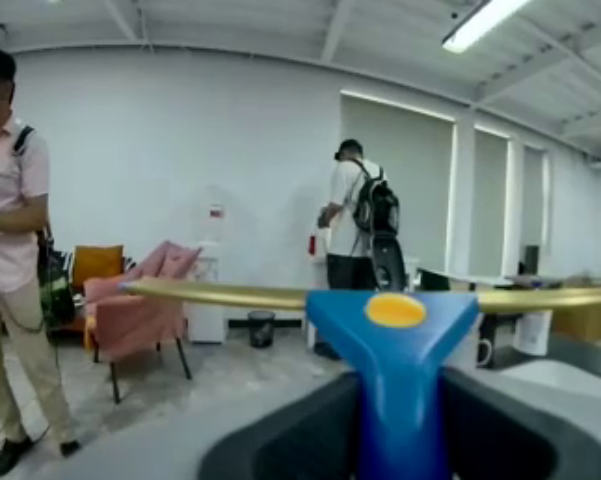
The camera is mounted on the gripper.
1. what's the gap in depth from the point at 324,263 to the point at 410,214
0.58 meters
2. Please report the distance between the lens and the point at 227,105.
2.63 meters
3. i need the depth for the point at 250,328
2.38 meters
